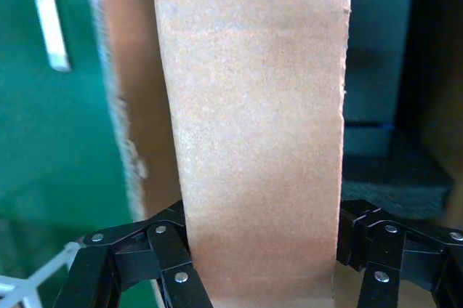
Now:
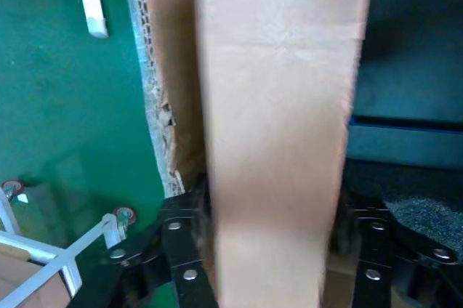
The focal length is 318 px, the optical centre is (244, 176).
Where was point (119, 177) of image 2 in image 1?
[80, 204]
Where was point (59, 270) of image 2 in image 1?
[19, 301]
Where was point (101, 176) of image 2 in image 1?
[62, 205]
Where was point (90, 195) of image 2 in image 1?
[50, 226]
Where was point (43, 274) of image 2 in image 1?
[1, 306]
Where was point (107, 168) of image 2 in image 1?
[68, 197]
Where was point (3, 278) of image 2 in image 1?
out of view
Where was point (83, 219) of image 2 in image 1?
[43, 252]
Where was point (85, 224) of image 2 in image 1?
[45, 256]
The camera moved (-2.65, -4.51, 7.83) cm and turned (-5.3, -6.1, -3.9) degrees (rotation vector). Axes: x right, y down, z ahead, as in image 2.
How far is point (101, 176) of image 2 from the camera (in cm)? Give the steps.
In image 1: (62, 205)
Lens distortion: small
Without the rotation = (62, 205) rotated by (5.3, 6.1, 3.9) degrees = (104, 164)
Parallax in y = 164 - 176 = -12 px
Pixels from centre = 164 - 176 = -12 px
Depth = (focal length × move down - pixels from centre × move ahead) / parallax = (318 × (-4.51) - (-12) × 7.83) / (-12) = (-1434.18 - (-93.96)) / (-12) = -1340.22 / (-12) = 111.7 cm
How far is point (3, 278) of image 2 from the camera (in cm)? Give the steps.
In image 1: out of view, so can't triangulate
Depth by eye ≈ 89.4 cm
